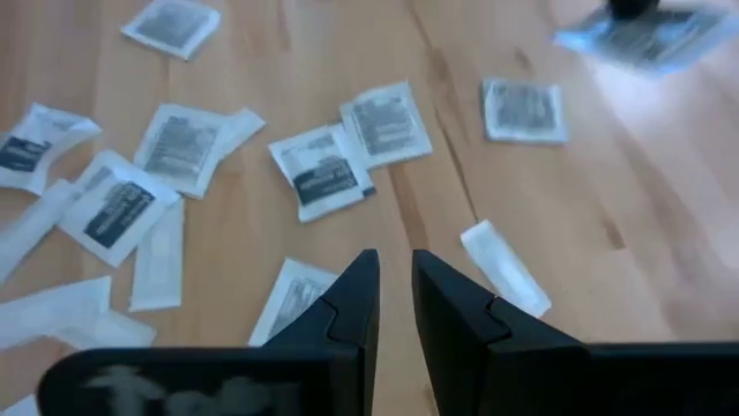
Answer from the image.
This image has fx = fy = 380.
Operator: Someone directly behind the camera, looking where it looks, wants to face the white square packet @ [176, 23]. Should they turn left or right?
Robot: Left.
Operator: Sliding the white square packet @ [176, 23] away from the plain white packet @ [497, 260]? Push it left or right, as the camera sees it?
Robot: Left.
